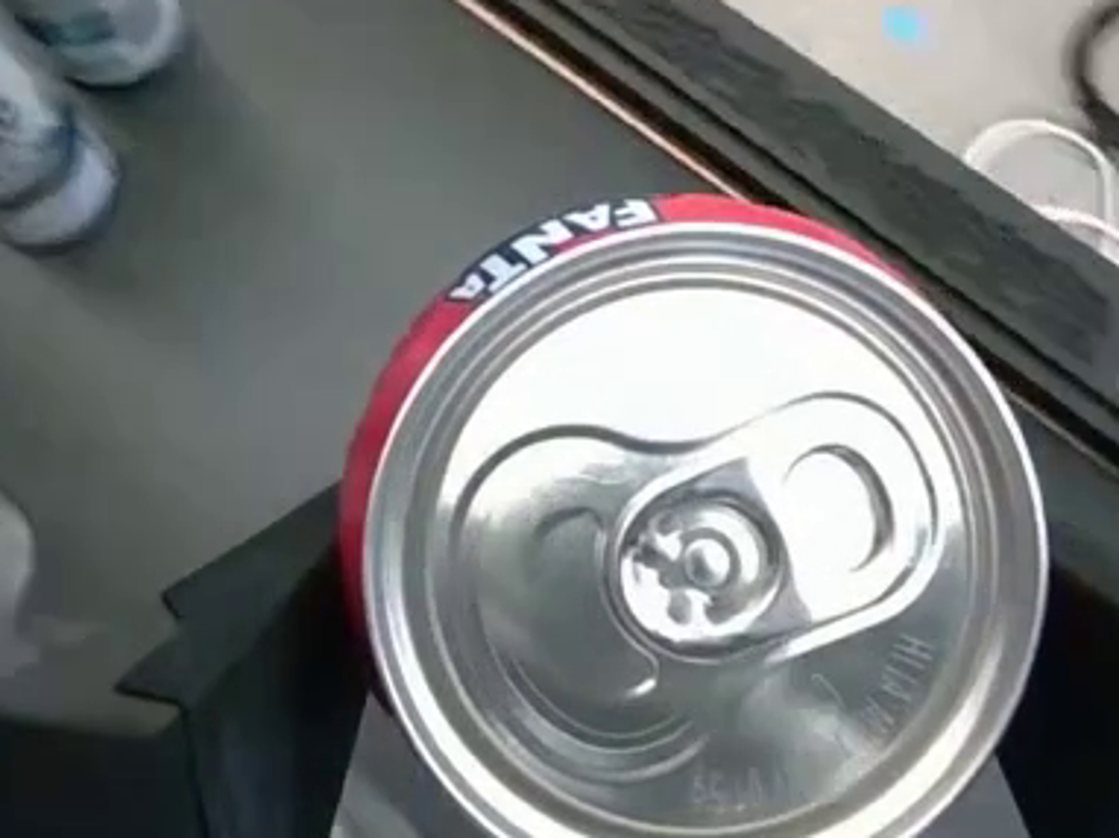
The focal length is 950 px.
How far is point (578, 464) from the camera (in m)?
0.07
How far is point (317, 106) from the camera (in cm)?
39.9
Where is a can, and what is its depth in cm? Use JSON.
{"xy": [689, 520], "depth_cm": 7.0}
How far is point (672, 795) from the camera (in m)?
0.07
